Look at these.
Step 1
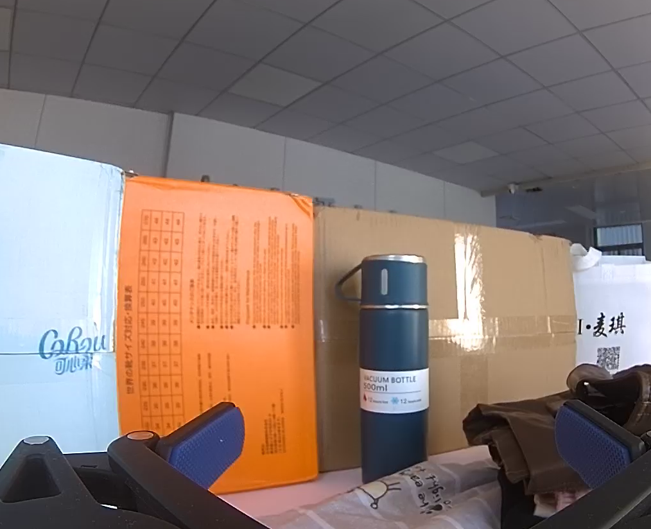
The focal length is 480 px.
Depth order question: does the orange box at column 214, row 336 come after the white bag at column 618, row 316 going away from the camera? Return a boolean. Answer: False
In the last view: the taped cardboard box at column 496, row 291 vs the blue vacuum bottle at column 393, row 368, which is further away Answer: The taped cardboard box
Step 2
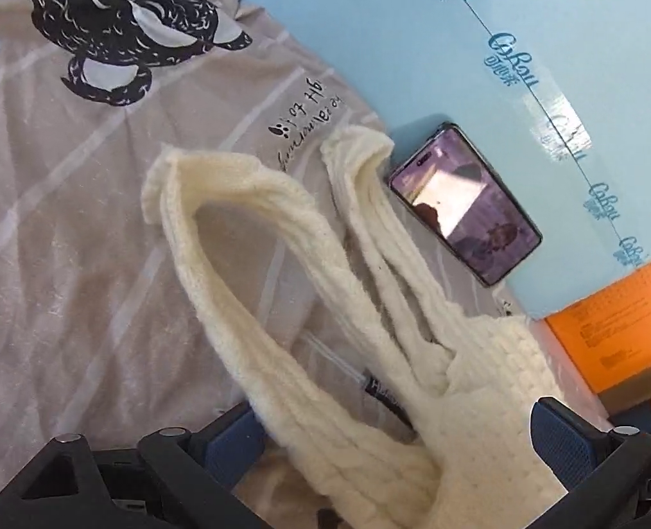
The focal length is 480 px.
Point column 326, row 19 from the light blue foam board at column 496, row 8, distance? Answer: 11.4 cm
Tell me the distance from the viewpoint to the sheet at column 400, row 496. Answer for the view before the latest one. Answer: 35.7 cm
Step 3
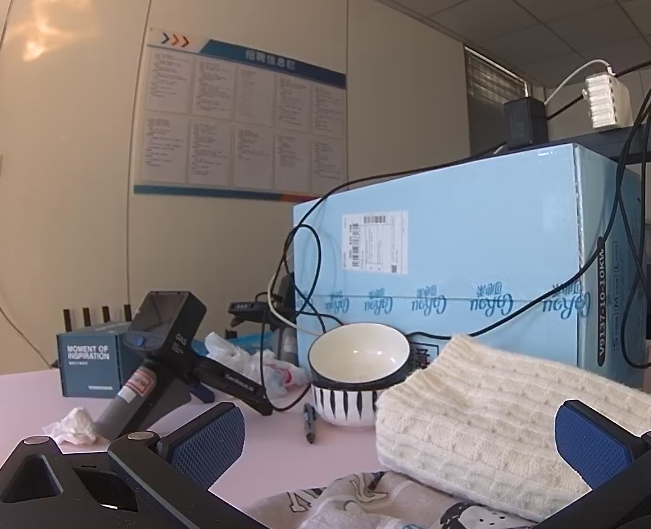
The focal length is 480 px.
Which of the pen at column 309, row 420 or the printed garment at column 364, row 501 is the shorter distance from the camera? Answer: The printed garment
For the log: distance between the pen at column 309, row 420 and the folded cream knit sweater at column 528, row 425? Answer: 27.3 cm
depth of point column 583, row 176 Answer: 35.8 cm
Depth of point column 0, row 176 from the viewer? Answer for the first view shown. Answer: 27.2 cm
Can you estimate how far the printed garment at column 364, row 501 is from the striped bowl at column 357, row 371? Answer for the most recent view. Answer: 23.5 cm
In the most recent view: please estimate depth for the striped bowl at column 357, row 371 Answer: 50.9 cm
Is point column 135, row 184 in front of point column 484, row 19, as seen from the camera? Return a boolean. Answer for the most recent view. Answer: True
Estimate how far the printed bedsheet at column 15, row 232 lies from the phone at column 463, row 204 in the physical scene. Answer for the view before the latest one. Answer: 32.4 cm
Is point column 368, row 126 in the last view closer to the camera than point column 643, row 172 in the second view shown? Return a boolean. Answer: False
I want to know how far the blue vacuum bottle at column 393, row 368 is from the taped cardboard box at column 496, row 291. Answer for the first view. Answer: 22.0 cm
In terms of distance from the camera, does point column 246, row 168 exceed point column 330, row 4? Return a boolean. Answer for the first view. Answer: True
